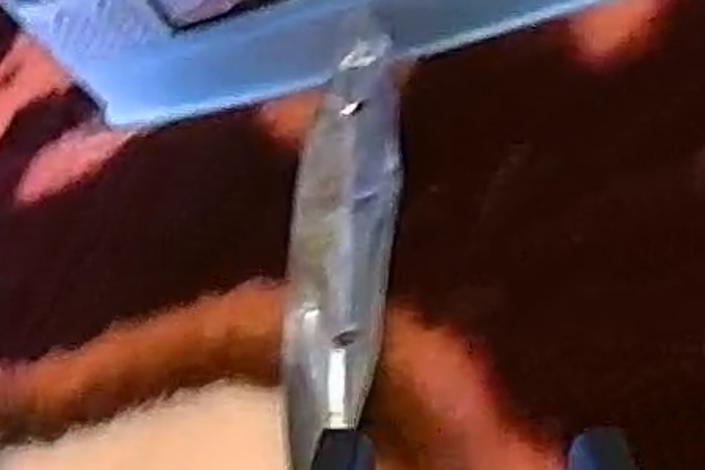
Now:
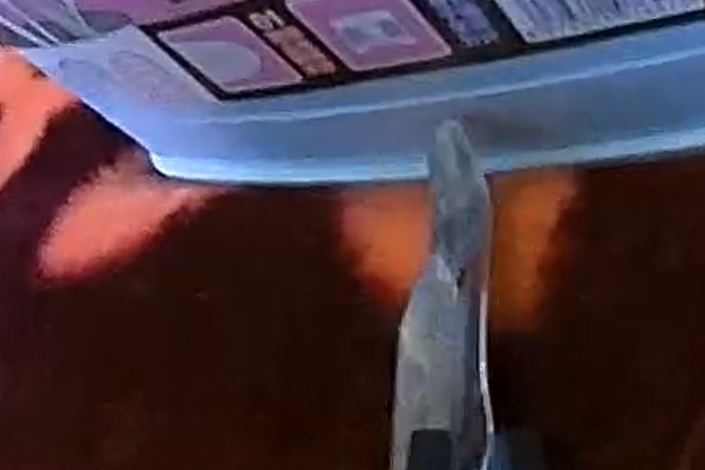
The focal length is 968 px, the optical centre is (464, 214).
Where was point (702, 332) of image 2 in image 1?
[503, 118]
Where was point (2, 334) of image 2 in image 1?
out of view
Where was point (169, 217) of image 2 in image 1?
[124, 144]
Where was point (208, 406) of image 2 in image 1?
[161, 245]
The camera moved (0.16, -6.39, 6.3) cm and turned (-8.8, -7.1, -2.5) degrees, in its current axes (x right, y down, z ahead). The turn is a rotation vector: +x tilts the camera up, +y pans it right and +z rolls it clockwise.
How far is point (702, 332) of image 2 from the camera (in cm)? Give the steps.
Match in image 1: (503, 118)
Lens distortion: small
Without the rotation = (503, 118) rotated by (8.8, 7.1, 2.5) degrees = (635, -34)
Parallax in y = -34 - 332 = -366 px
Pixels from centre = -34 - 214 = -248 px
Depth = (focal length · move down - pixels from centre · move ahead) / parallax = (968 · (-6.39) - (-248) · 6.3) / (-366) = (-6185.52 - (-1562.4)) / (-366) = -4623.12 / (-366) = 12.6 cm
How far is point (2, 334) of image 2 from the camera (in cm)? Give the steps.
Match in image 1: out of view, so can't triangulate
Estimated depth ≈ 21.0 cm
